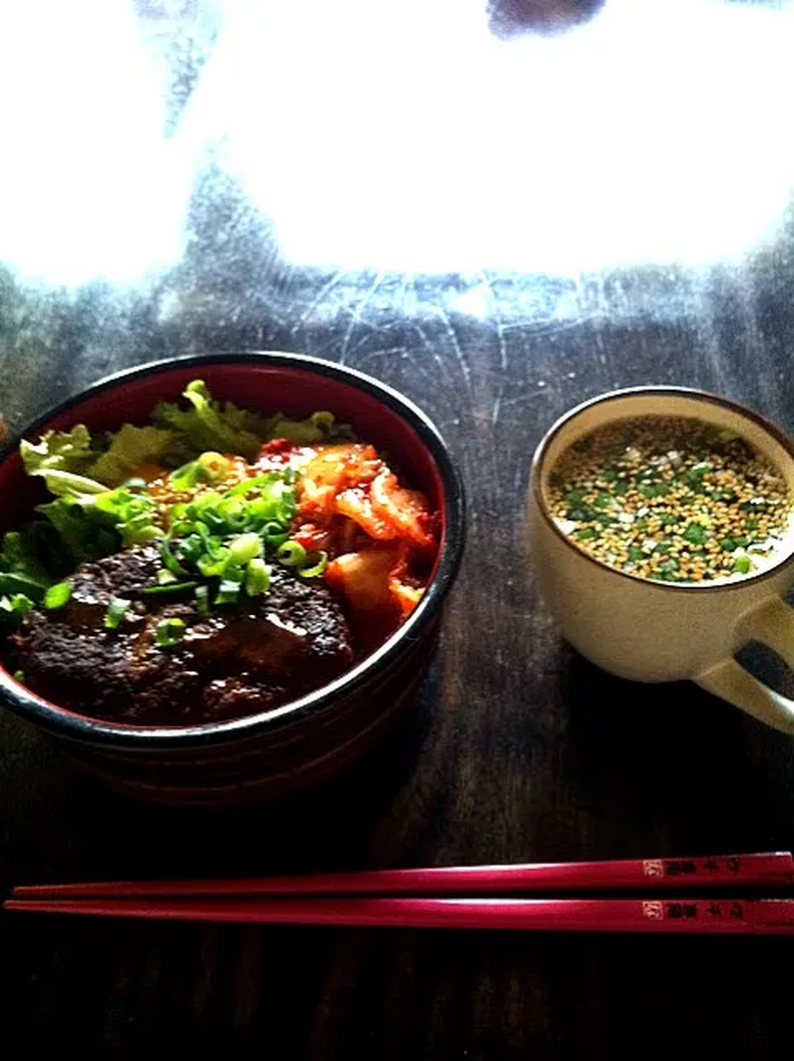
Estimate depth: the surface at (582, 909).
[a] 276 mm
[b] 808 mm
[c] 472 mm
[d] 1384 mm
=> c
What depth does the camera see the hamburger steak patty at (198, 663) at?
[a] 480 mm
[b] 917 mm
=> a
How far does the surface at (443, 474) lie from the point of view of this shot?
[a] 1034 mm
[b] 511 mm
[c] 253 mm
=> b
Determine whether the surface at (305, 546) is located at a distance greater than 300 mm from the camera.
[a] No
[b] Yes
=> b
